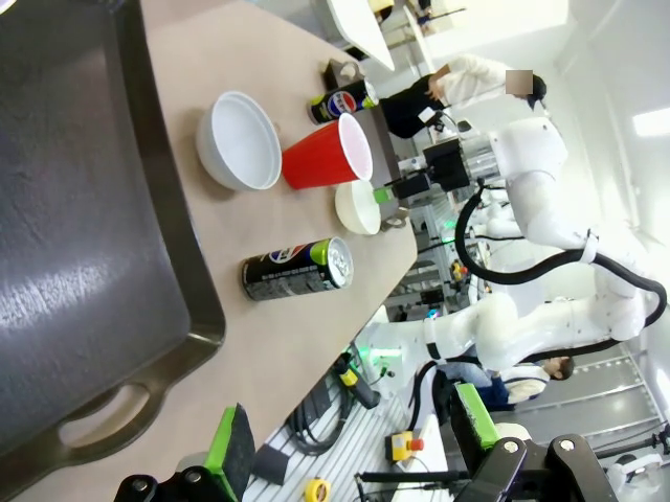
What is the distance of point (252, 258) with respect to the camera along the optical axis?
43.9 cm

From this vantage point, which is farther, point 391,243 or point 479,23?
point 479,23

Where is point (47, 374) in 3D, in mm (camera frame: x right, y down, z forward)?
(-200, 83, 211)

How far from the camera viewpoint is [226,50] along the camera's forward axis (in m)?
0.487

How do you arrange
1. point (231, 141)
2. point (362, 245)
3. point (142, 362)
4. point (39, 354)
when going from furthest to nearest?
point (362, 245) > point (231, 141) > point (142, 362) > point (39, 354)

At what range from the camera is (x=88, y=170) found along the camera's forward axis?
0.273m

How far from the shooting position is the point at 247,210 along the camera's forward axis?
0.475m

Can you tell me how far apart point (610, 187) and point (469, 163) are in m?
4.155

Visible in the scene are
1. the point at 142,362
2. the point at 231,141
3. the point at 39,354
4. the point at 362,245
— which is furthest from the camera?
the point at 362,245

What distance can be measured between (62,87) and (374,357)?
1006 millimetres

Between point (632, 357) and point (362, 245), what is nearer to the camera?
point (362, 245)

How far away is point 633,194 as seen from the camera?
3020 millimetres

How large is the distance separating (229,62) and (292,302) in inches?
14.25

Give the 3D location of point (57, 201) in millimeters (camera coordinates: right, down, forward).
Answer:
(-210, -45, 242)

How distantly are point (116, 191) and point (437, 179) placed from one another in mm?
465

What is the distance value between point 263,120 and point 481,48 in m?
3.757

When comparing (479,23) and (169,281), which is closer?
(169,281)

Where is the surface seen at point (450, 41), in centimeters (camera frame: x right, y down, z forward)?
(121.4, -213.5, 316.2)

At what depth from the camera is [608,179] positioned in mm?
3371

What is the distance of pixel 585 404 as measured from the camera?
3.680 meters

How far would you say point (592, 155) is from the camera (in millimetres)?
3505

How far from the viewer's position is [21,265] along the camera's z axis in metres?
0.208

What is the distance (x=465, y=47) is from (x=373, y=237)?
11.126ft
